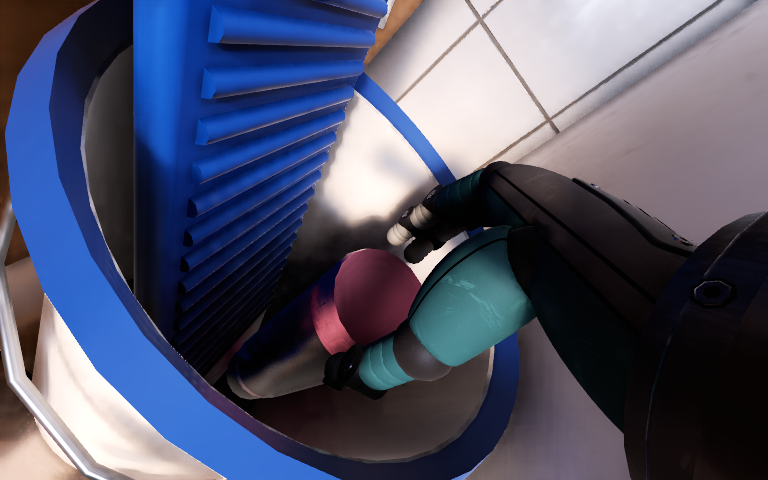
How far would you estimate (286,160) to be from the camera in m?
0.149

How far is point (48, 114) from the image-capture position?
6.2 centimetres

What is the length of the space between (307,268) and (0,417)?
21.3cm

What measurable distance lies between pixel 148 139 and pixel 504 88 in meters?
0.474

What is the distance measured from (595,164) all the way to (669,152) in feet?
0.221

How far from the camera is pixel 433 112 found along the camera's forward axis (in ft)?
1.634

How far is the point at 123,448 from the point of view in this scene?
124 millimetres

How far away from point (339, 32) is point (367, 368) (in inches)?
4.90

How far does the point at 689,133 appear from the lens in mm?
241

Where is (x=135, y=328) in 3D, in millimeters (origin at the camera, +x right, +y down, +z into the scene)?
(-43, 15, 56)

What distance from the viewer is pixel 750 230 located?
0.039 m

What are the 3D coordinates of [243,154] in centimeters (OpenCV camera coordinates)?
(-4.9, -3.0, 11.3)

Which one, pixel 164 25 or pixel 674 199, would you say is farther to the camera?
pixel 674 199

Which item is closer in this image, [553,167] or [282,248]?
[282,248]

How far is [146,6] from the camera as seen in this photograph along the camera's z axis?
6.6 cm

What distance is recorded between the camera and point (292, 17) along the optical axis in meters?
0.101

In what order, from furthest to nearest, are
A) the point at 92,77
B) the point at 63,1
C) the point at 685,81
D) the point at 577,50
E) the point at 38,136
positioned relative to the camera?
the point at 577,50 > the point at 685,81 > the point at 63,1 > the point at 92,77 > the point at 38,136

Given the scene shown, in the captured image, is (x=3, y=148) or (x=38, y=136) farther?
(x=3, y=148)

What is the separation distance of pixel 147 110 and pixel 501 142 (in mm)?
486

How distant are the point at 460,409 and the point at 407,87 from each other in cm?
46.6

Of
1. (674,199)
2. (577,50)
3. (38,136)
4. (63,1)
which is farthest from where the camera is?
(577,50)

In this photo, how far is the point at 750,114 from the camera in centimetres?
21.1

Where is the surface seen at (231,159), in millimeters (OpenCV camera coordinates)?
(-51, -27, 108)
